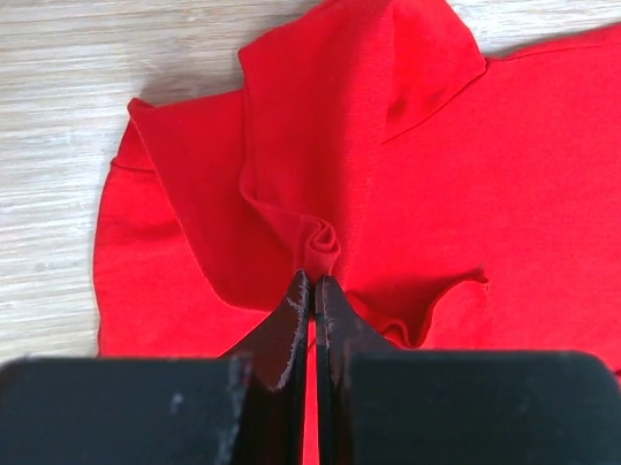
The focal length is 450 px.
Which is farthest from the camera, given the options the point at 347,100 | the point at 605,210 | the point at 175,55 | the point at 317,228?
the point at 605,210

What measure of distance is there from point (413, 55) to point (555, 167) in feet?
0.384

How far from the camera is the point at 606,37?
22.6 centimetres

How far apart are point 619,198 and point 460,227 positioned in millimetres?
106

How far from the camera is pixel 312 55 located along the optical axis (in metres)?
0.199

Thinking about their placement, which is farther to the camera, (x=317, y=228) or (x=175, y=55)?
(x=175, y=55)

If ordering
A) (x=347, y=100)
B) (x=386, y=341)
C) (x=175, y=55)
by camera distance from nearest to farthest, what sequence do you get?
(x=386, y=341) < (x=347, y=100) < (x=175, y=55)

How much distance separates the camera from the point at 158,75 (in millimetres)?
214

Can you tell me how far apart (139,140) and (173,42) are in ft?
0.167

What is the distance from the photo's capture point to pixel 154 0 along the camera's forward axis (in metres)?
0.199

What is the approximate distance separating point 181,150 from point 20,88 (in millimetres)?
78

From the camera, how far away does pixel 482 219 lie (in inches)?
10.64

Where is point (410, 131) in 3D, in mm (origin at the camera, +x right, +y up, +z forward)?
(53, 54, 238)

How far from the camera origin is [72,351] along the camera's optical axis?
28.7 centimetres

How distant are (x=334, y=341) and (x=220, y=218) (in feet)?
0.482

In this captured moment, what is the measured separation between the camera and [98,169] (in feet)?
0.763

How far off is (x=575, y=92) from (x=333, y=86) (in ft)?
0.469

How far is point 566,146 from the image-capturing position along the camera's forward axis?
25.3cm

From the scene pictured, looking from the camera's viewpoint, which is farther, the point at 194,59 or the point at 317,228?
the point at 194,59

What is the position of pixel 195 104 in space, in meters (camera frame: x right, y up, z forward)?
(-0.055, 0.062, 0.218)

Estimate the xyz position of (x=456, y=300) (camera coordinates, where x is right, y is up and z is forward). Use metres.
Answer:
(0.096, -0.045, 0.295)

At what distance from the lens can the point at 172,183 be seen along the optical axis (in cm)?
21.7

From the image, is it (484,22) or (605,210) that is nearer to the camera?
(484,22)
